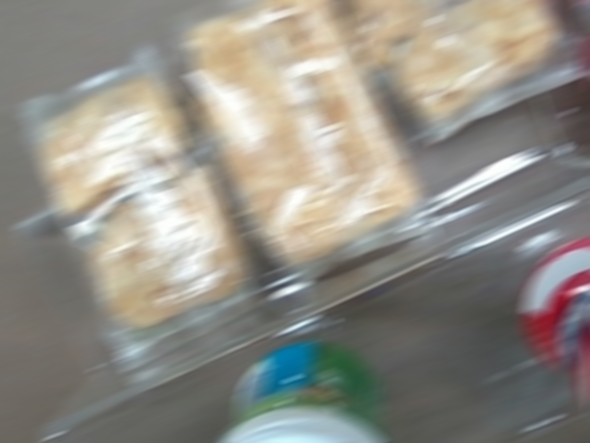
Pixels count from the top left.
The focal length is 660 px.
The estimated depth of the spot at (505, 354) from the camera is 32.1cm.
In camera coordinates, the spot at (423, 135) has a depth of 31.3cm.
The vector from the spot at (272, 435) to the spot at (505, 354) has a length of 19.7cm.
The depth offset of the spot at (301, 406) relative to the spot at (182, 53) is -10.7cm.
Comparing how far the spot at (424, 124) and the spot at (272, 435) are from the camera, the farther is the spot at (424, 124).
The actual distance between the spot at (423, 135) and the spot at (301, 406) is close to 17.7cm.
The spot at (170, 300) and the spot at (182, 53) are 10.3cm apart.
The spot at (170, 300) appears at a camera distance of 27.5cm.
